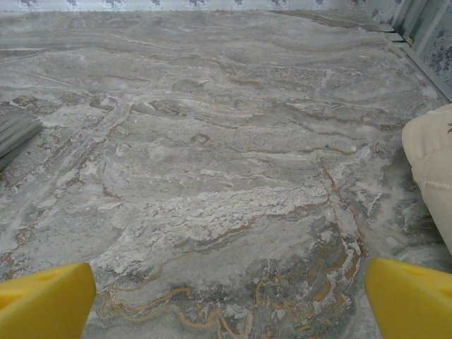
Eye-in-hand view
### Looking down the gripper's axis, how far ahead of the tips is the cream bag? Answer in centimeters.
8.0 cm along the approach axis.

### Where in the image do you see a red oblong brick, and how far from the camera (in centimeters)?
I'd need a view that shows the red oblong brick, and this one doesn't.

